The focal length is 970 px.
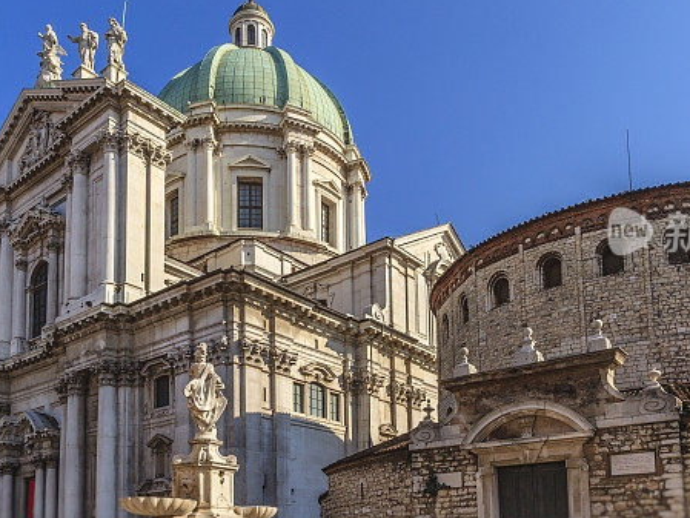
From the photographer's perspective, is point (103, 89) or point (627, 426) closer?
point (627, 426)

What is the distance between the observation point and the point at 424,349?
4387cm

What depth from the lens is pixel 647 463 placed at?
69.7 feet

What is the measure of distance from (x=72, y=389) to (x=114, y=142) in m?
9.67

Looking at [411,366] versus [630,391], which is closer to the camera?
[630,391]

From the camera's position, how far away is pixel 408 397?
140 ft

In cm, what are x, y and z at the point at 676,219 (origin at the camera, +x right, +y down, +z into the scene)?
(952, -115, 2789)

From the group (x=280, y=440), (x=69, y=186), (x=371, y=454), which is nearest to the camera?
(x=371, y=454)

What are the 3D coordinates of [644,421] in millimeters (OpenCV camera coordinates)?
(6558, 3561, 21395)

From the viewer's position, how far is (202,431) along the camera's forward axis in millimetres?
19715

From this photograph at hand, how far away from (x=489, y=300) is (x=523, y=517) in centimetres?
1032

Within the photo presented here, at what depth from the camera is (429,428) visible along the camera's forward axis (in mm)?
25069

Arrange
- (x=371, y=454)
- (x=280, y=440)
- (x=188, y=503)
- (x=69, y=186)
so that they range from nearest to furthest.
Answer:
(x=188, y=503) < (x=371, y=454) < (x=280, y=440) < (x=69, y=186)

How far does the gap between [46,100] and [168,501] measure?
27931mm

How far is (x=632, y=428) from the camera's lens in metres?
21.6

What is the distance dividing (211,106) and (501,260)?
23.3 m

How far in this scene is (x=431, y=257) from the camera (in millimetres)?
49387

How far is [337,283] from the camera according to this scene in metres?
44.8

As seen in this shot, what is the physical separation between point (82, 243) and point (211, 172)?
1191 cm

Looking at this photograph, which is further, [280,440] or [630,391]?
[280,440]

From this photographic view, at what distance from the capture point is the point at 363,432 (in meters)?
39.4

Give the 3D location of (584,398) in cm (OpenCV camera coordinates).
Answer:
(552, 322, 2248)

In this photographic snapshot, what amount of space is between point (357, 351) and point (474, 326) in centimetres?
866
